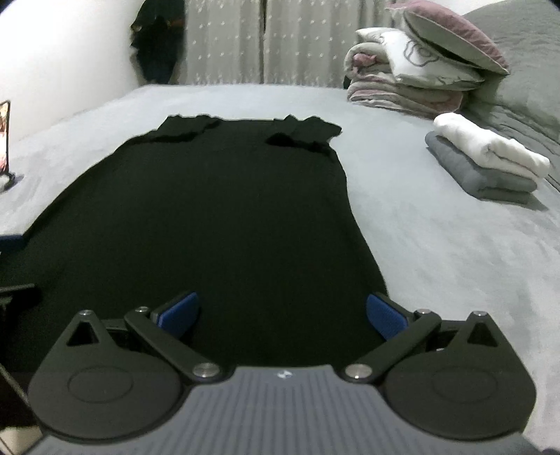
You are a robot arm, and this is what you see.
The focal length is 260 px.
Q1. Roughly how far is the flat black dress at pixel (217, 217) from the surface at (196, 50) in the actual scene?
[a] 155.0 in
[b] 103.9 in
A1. b

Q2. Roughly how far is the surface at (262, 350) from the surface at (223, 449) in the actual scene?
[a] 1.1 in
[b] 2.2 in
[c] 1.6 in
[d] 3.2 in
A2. d

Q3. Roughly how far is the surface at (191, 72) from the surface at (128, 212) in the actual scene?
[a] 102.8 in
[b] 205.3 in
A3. a

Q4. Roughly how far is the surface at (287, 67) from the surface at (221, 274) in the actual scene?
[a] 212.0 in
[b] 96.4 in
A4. b

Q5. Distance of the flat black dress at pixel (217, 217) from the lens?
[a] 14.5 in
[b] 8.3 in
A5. b

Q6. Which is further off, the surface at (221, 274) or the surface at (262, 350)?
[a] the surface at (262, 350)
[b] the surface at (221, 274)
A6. b

